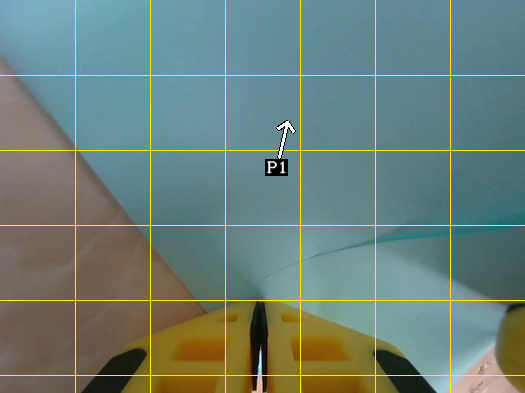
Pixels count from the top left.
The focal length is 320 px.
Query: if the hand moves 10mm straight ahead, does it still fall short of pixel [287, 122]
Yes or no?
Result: yes
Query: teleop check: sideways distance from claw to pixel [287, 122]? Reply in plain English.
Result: Probably 8mm right.
